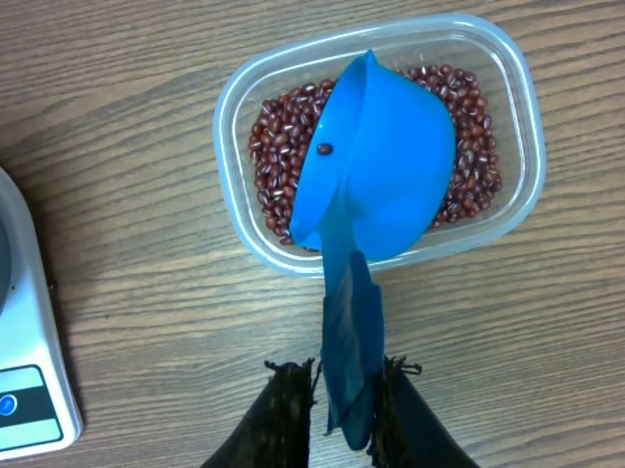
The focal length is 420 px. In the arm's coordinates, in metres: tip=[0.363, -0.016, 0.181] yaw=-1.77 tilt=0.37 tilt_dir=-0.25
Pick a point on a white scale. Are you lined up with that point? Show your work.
White scale: pixel (8, 414)
Going straight down, the gripper lands at: (346, 267)
Error right in the image: about -0.218 m
Error up in the image: about -0.095 m
Image right, in the arm's axes = (cos(yaw), sin(yaw)) = (cos(-1.77), sin(-1.77)) = (-0.198, -0.980)
Image up, in the arm's axes = (-sin(yaw), cos(yaw)) = (0.980, -0.198)
Move = error right * image right + error up * image up = -0.218 * (-0.198, -0.980) + (-0.095) * (0.980, -0.198) = (-0.050, 0.232) m
Target = tip + move = (0.363, -0.016) + (-0.050, 0.232) = (0.313, 0.216) m
Distance to move = sqrt((-0.050)^2 + 0.232^2) = 0.237 m
Lined up (within 0.02 m)? 0.237 >= 0.02, so no
